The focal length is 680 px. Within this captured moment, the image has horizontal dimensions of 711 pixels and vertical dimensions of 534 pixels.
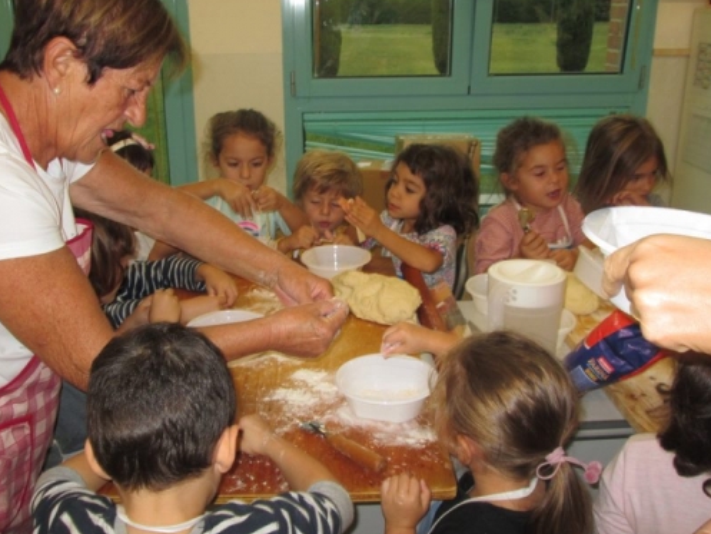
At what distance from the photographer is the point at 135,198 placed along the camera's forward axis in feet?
5.55

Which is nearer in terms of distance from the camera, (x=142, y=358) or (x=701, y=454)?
(x=142, y=358)

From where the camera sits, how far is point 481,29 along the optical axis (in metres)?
4.05

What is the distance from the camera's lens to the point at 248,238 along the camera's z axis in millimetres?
1830

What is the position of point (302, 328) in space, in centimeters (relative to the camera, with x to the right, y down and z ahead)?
(-11, 13, 147)

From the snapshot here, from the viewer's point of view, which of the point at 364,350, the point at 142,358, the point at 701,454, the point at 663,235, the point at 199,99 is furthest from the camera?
the point at 199,99

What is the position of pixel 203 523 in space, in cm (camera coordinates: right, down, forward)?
(-23, 39, 105)

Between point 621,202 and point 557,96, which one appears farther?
point 557,96

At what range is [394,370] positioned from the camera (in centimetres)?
169

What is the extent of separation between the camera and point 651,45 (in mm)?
4131

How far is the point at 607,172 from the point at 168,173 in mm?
2606

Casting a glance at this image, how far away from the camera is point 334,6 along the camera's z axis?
13.3ft

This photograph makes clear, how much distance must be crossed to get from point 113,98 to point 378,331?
3.35 ft

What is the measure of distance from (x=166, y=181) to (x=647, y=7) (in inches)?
122

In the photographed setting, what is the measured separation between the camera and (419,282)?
8.16 ft

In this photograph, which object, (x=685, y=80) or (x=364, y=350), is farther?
(x=685, y=80)

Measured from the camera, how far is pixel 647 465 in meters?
1.37

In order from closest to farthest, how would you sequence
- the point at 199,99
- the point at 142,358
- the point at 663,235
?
the point at 663,235, the point at 142,358, the point at 199,99

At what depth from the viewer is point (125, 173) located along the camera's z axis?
167 cm

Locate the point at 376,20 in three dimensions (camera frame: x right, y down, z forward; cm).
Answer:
(13, -151, 414)

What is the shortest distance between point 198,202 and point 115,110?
0.60 meters

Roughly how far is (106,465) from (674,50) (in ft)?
13.7

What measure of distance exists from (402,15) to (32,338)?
354cm
